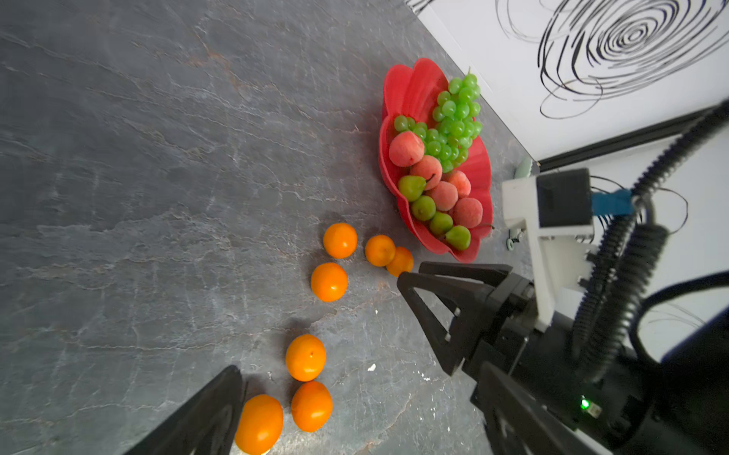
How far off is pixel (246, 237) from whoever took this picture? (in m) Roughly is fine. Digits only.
0.21
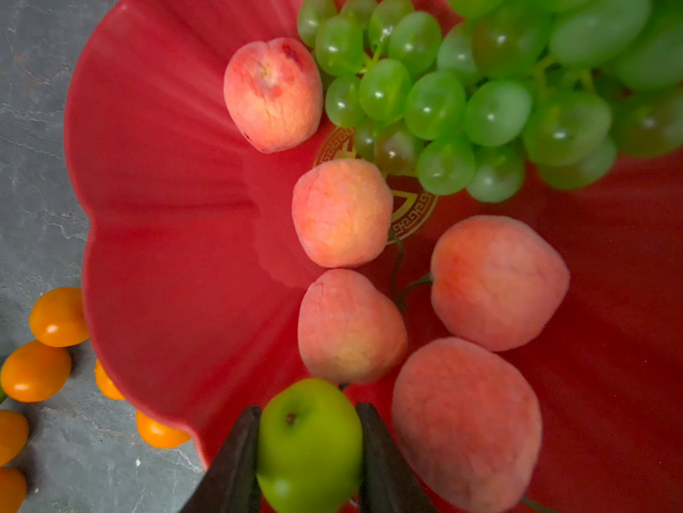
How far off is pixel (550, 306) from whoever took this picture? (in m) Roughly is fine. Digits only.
0.10
